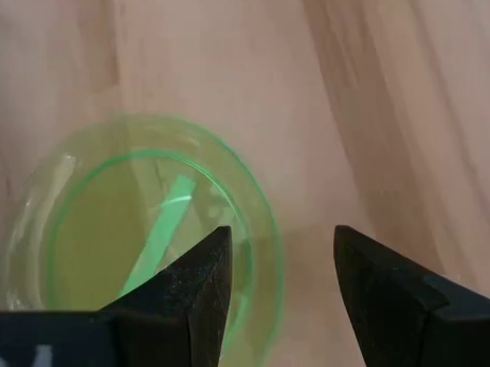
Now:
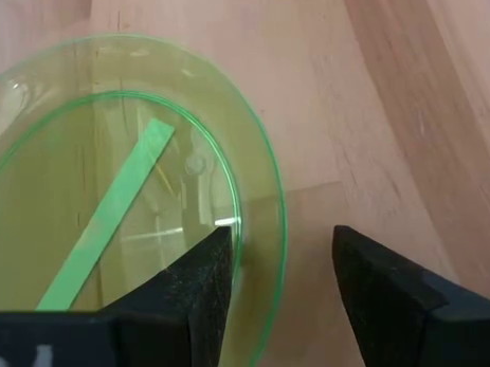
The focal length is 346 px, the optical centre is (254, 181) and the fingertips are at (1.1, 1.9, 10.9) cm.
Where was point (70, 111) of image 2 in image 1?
[112, 170]
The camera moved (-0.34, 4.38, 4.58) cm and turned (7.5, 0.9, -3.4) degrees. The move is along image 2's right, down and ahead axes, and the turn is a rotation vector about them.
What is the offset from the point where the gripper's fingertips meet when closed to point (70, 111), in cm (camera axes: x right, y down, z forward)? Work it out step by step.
Match in image 1: (112, 170)
Lens distortion: small
Corrected for the turn = (112, 170) rotated by (-7.5, -0.9, 3.4) degrees = (105, 207)
Shift in y = 207 - 111 = 96 px
Pixels from centre = 207 - 181 = 26 px
Depth = (focal length * move down - pixels from centre * move ahead) / shift = (346 * 4.38 - 26 * 4.58) / 96 = (1515.48 - 119.08) / 96 = 1396.4 / 96 = 14.5 cm
Right of the camera = (x - centre x) * depth / focal length = (70 - 254) * 14.5 / 346 = -7.7 cm
Down from the camera = (y - centre y) * depth / focal length = (111 - 181) * 14.5 / 346 = -2.9 cm
From the fingertips = (right, down, depth) - fingertips = (-7.7, -2.9, 14.5) - (1.1, 1.9, 10.9) = (-8.8, -4.8, 3.6) cm
Between the fingers? no
